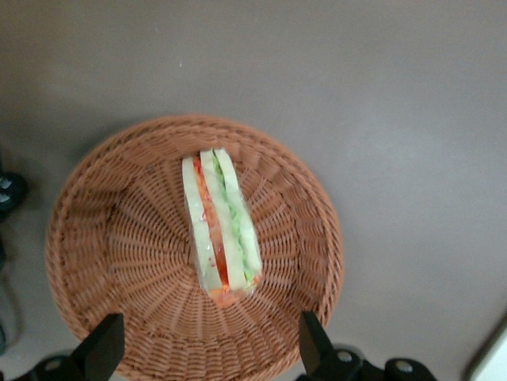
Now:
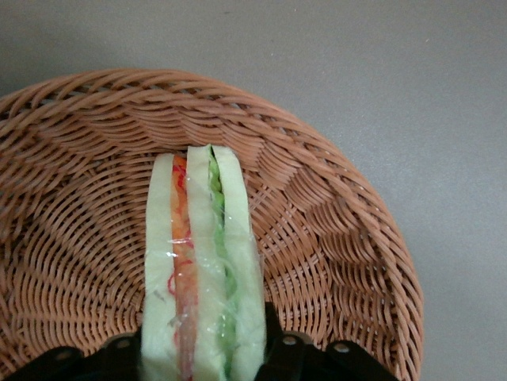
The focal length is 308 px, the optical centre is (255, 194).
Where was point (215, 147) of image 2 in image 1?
[215, 150]
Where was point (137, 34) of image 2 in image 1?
[161, 93]
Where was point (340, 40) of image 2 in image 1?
[279, 80]
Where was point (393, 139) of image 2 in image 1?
[319, 132]
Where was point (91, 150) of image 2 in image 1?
[147, 161]
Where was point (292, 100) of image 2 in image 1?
[256, 118]
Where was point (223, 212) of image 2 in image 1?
[224, 182]
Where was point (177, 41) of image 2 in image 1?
[185, 94]
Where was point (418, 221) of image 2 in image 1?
[343, 179]
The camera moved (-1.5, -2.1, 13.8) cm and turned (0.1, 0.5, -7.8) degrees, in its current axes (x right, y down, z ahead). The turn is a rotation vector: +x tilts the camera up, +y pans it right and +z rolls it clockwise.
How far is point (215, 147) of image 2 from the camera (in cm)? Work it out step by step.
Same point in image 1: (215, 150)
Lens distortion: small
With the camera's turn undone = (215, 150) rotated by (-0.1, -0.5, 7.8) degrees = (219, 145)
Shift in x = 219 - 215 = 4 px, too small to triangulate
Depth ≈ 15.8 cm
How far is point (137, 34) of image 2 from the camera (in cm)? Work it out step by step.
Same point in image 1: (161, 93)
Lens distortion: small
With the camera's turn undone = (161, 93) rotated by (-0.1, -0.5, 7.8) degrees = (173, 81)
Shift in y = 81 - 34 = 47 px
Pixels from centre = 81 - 194 = -113 px
Depth = (focal length · move down - pixels from centre · move ahead) / shift = (308 · (-2.1) - (-113) · 13.8) / 47 = (-646.8 - (-1559.4)) / 47 = 912.6 / 47 = 19.4 cm
